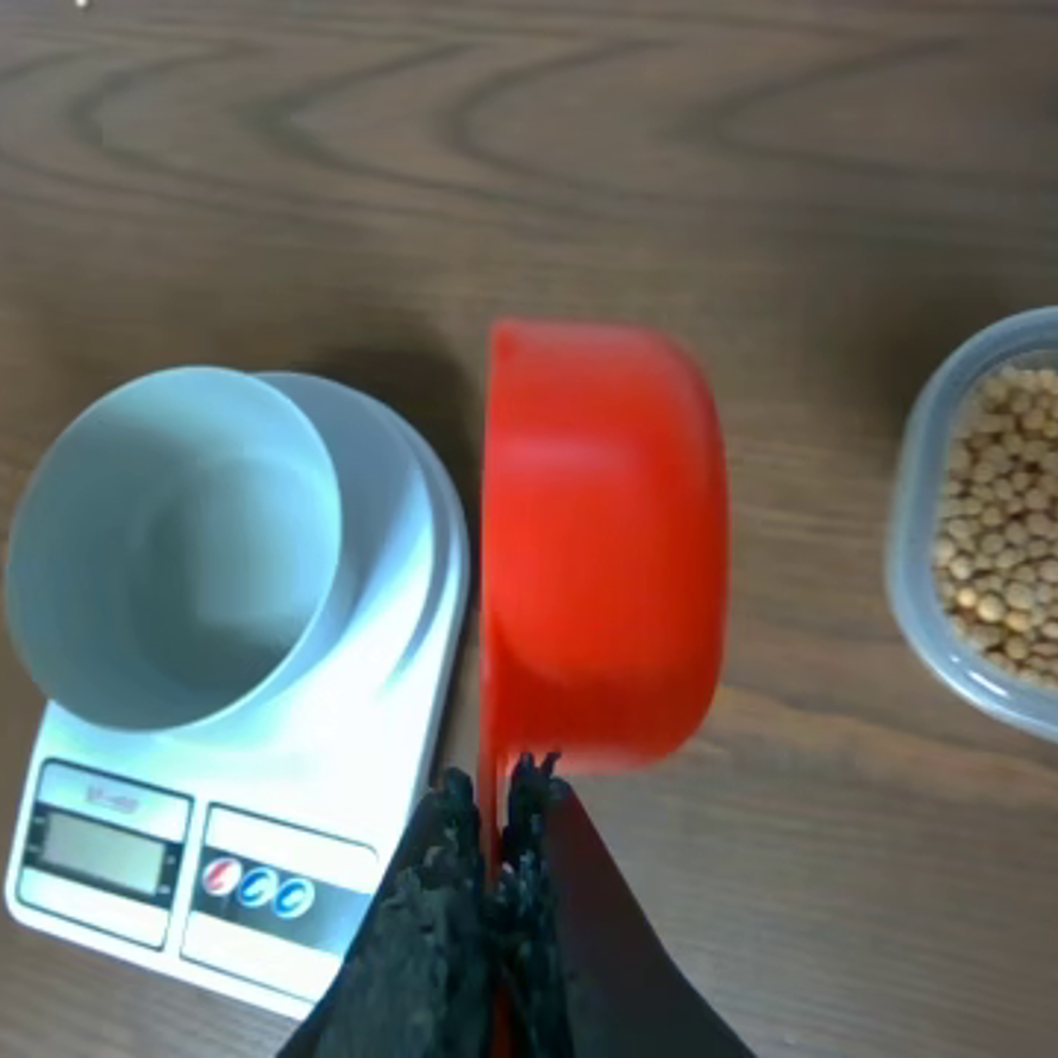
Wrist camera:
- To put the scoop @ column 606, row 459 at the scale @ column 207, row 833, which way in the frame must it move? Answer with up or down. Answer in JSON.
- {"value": "down"}
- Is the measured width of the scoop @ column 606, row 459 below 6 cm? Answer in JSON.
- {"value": true}
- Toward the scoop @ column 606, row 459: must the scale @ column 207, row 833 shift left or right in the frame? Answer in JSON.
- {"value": "right"}
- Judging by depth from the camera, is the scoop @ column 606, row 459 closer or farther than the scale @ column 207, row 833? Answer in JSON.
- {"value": "closer"}
